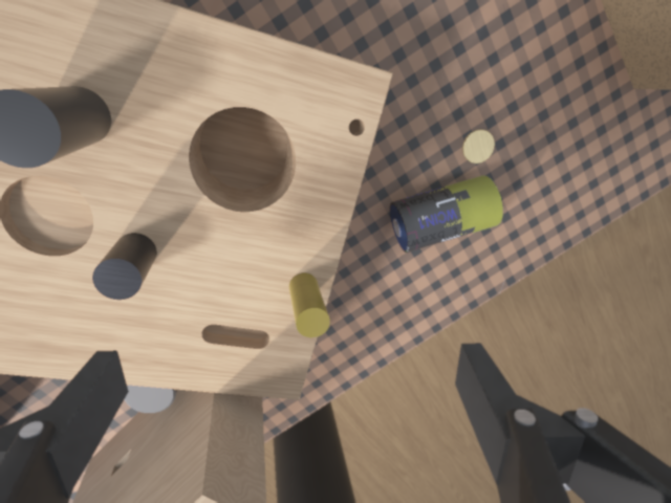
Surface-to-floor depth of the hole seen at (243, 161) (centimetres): 4.5
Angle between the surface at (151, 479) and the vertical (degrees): 0
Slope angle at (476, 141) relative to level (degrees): 0
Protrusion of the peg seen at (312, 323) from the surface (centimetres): 3.6
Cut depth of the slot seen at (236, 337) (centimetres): 1.0
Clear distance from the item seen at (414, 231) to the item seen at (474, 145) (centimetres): 1.0
